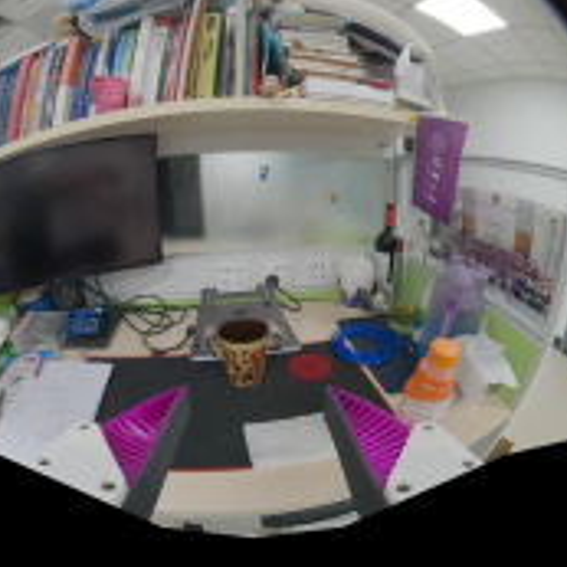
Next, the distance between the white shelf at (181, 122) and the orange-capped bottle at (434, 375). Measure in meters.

~0.585 m

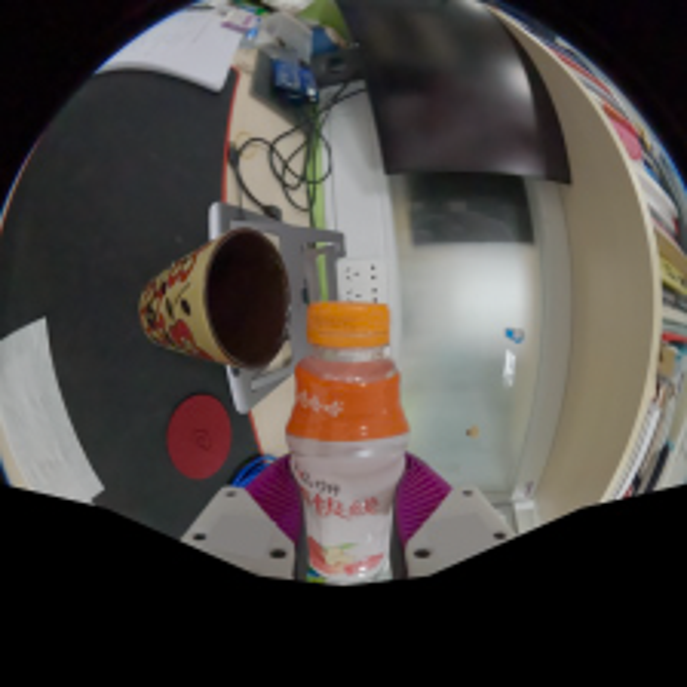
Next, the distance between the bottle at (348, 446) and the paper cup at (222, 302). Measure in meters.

~0.175 m

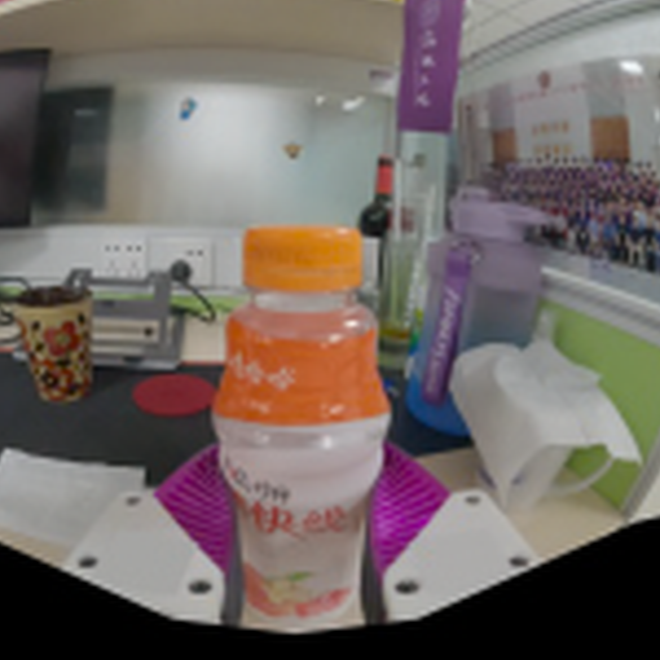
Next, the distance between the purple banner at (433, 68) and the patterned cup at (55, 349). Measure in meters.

~0.471 m

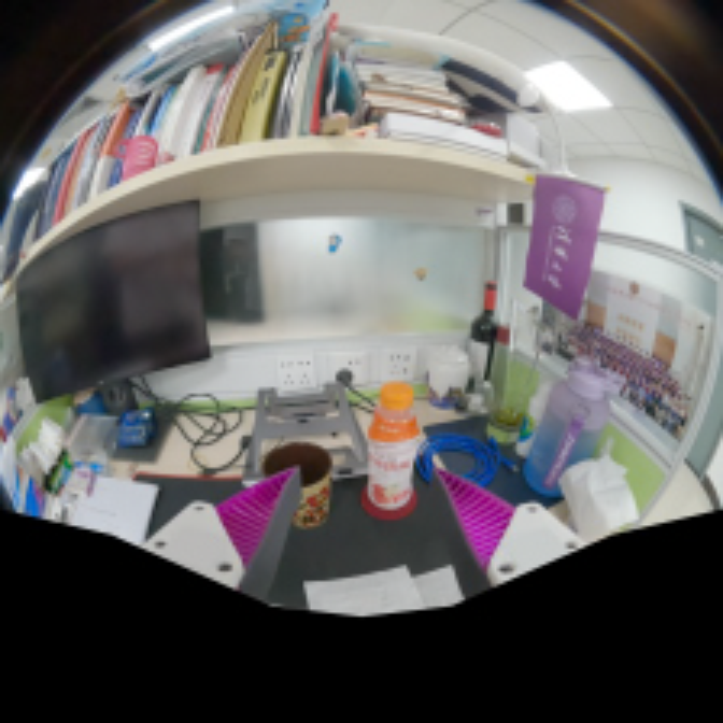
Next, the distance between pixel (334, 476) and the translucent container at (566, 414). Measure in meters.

~0.366 m

